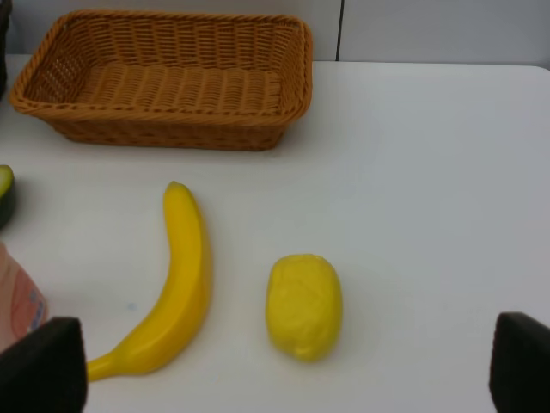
Input: Where would you grab the banana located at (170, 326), its left or right side, to pull it out toward the nearest side edge of the image?
Output: left
Input: With the camera turned upside down around its lens axis, which side of the banana would the pink bottle located at (23, 310) be on, left or right?
Output: right
Input: Which would a vertical shutter slit moving right-to-left across the frame expose first, the pink bottle located at (23, 310) or the yellow oval lemon?
Output: the yellow oval lemon
Input: If you stood in front of the camera looking at it, would the orange-tan basket located at (113, 77) be on your left?
Output: no
